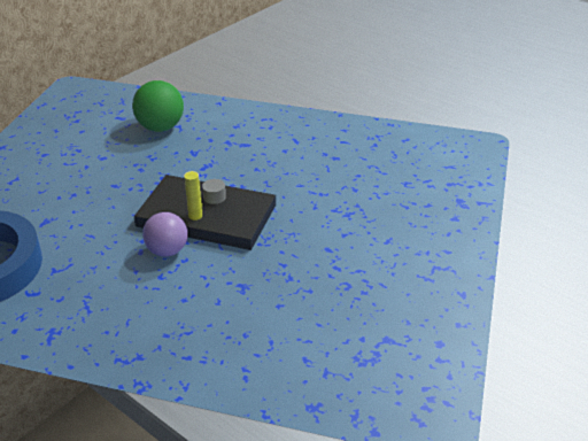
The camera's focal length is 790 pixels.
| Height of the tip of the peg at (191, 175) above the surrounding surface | 46 millimetres |
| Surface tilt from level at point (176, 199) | 0° |
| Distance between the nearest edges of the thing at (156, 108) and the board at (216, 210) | 84 millimetres |
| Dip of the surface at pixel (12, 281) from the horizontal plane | 90° |
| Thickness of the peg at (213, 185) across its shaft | 22 millimetres |
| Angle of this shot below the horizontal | 38° |
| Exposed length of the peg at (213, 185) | 14 millimetres |
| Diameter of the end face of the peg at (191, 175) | 13 millimetres |
